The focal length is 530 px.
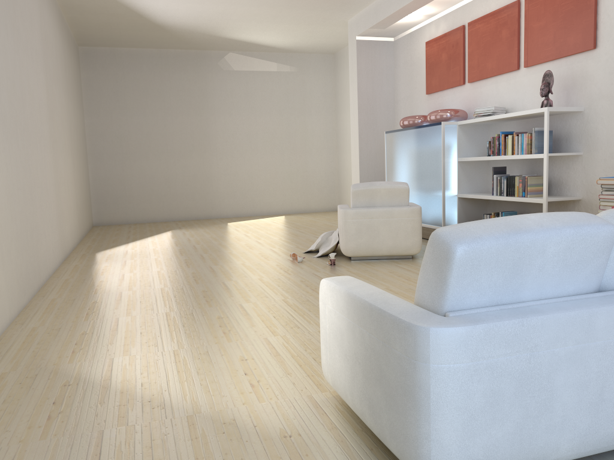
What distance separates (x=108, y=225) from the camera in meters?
11.0

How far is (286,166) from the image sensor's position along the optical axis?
39.5 feet

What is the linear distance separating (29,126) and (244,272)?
97.1 inches

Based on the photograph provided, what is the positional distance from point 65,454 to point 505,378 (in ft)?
5.27

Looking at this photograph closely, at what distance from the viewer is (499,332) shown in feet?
5.14

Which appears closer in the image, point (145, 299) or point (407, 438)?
point (407, 438)

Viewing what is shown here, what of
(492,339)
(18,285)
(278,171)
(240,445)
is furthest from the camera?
(278,171)

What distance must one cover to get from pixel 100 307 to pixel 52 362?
1220mm

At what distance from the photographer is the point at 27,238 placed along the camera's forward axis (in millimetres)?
4577

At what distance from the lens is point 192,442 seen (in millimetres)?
2051

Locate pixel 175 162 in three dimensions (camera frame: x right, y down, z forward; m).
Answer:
(-2.80, -1.45, 11.30)

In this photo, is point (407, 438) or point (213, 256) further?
point (213, 256)

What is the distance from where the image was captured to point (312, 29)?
9.83m

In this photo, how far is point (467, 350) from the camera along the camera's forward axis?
1539 millimetres

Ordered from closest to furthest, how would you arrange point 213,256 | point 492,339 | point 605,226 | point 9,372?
point 492,339 → point 605,226 → point 9,372 → point 213,256

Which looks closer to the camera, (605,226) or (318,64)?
(605,226)

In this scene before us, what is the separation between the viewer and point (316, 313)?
3.80 meters

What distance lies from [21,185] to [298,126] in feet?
26.5

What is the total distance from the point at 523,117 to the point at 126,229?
718cm

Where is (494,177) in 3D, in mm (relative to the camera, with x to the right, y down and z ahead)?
(2213, -620, 6281)

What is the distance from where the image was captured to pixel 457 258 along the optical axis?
1.59m

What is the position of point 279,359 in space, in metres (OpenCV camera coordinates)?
(-0.15, 0.71, 2.91)

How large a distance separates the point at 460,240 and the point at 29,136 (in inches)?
183
